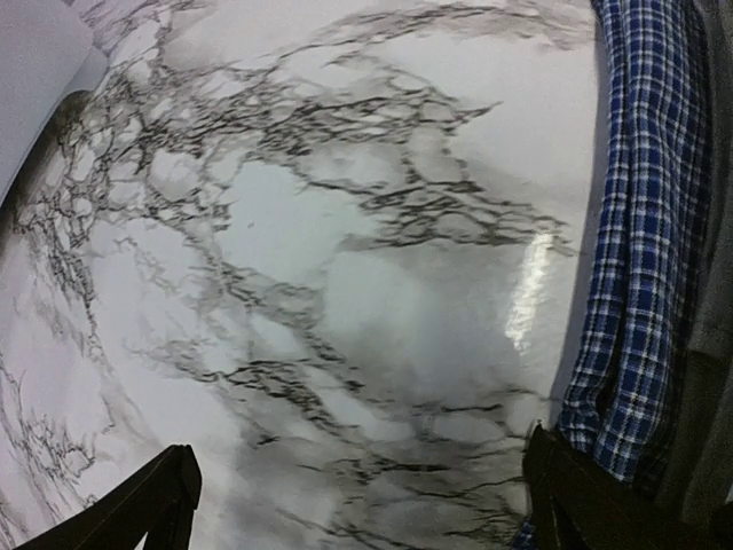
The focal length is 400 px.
Looking through the gripper camera, what's the vertical distance between the gripper's aim line and the blue plaid shirt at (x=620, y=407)? (in centimetres) Answer: up: 2.7
Sideways, where's the blue plaid shirt compared to the fingertips? (in centimetres) Answer: right: 6.0
